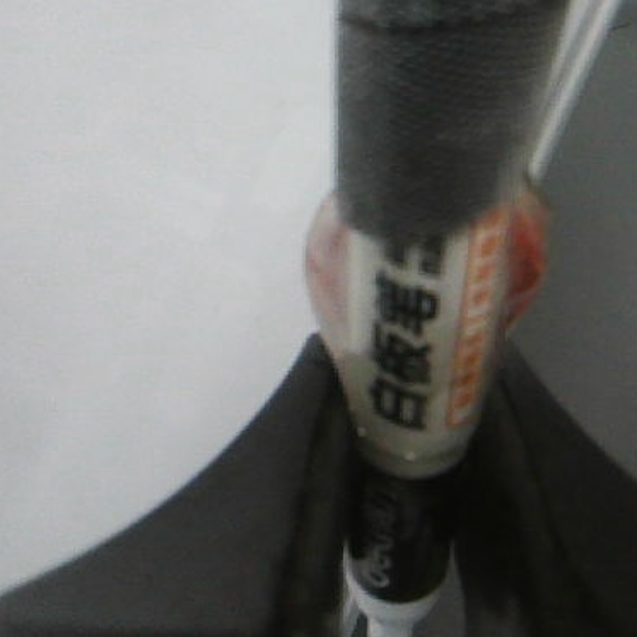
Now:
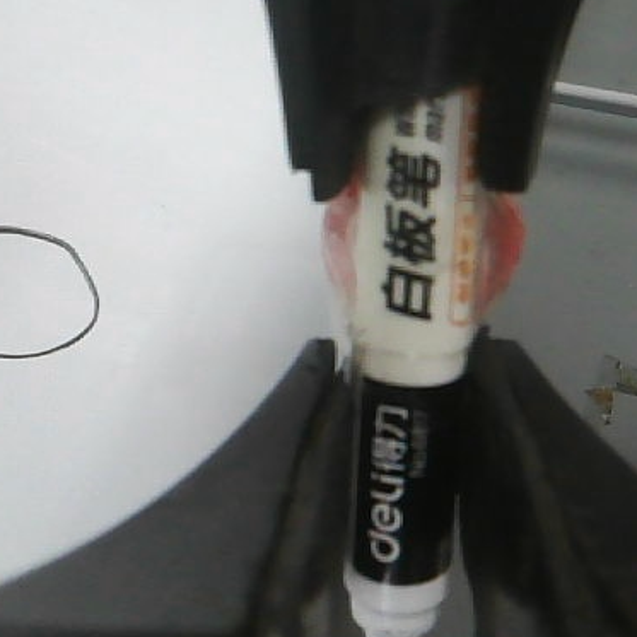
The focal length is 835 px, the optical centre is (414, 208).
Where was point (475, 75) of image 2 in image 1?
moved
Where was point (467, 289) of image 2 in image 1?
moved
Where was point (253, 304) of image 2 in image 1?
hidden
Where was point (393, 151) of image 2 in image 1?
moved
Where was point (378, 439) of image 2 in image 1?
moved
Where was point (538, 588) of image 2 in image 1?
on the gripper
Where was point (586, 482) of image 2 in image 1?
on the gripper
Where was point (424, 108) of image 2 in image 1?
moved
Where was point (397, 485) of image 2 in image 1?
moved
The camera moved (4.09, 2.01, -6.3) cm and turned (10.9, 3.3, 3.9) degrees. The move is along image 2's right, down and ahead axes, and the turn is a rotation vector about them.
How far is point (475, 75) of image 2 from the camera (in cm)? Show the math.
In image 1: it moved, so can't triangulate
Estimated depth: about 9.1 cm
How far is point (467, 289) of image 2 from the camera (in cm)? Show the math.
In image 1: it moved, so can't triangulate
Estimated depth: about 10.3 cm
